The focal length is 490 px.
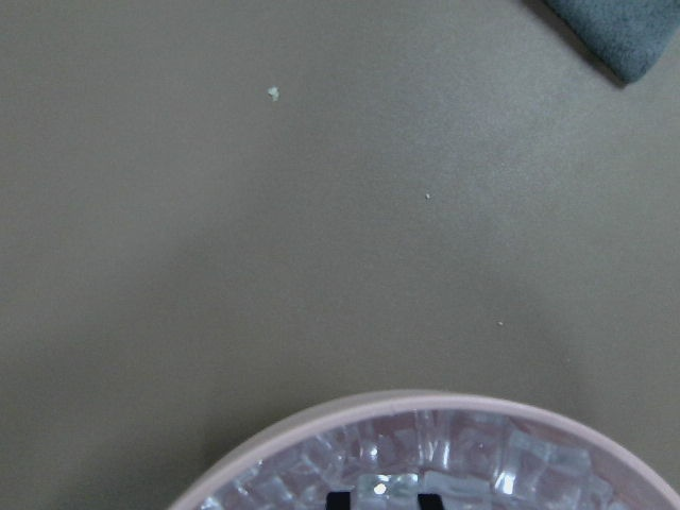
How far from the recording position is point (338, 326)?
0.224 metres

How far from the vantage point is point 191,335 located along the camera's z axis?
214 mm

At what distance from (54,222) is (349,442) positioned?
15.1 cm

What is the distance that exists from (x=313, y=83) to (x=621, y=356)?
20.1 centimetres

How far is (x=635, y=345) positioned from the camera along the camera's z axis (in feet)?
0.809

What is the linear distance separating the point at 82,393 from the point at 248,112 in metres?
0.141

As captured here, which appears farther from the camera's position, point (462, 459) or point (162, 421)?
point (162, 421)

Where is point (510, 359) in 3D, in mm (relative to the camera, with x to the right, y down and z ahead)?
(81, 51, 236)

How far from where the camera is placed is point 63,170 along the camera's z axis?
0.208 metres

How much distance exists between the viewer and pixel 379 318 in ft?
0.744

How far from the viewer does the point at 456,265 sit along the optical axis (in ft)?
0.763

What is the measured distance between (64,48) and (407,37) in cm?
15.1

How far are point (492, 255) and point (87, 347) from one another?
0.611 ft

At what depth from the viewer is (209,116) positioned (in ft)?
0.711

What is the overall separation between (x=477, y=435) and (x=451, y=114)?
0.143 m

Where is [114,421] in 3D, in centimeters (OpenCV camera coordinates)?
(-9.7, 7.2, 20.9)

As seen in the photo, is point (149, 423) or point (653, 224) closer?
point (149, 423)

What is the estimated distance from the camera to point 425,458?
7.42 inches

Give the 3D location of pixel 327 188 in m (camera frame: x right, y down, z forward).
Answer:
(-0.006, -0.030, 0.224)

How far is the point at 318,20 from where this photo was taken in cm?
22.4

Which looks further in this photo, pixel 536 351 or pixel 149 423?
pixel 536 351

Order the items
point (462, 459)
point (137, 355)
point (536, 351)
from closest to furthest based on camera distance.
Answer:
1. point (462, 459)
2. point (137, 355)
3. point (536, 351)

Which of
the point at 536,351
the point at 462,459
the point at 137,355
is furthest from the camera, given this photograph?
the point at 536,351
